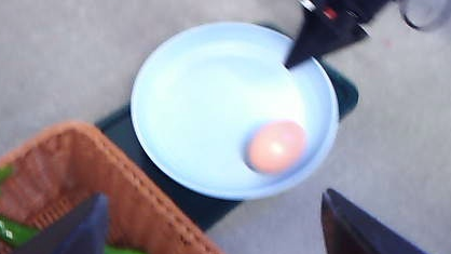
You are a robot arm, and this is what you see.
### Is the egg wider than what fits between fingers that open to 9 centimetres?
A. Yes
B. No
B

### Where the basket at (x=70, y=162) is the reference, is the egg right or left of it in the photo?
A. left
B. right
B

